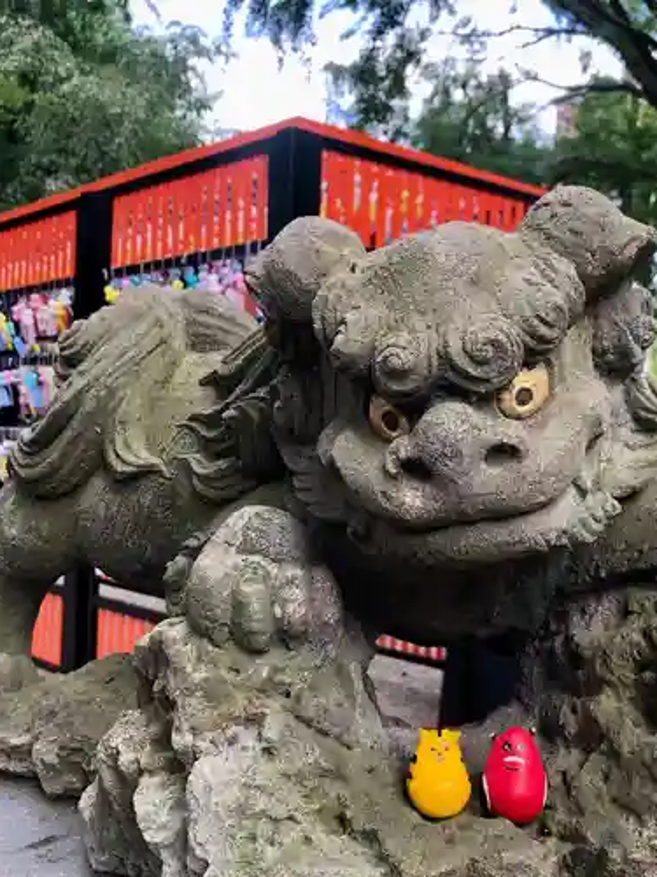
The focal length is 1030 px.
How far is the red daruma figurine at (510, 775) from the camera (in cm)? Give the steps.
Opposite edges: (514, 725), (514, 823)
Physical size: about 10.7 cm
Apparent size = 823 - 725 = 98 px
Depth = focal length * physical size / apparent size = 1030 * 10.7 / 98 = 112.5 cm
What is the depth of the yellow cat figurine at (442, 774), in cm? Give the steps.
Opposite edges: (438, 730), (438, 819)
Physical size: about 9.8 cm
Apparent size = 819 - 730 = 89 px
Depth = focal length * physical size / apparent size = 1030 * 9.8 / 89 = 113.4 cm
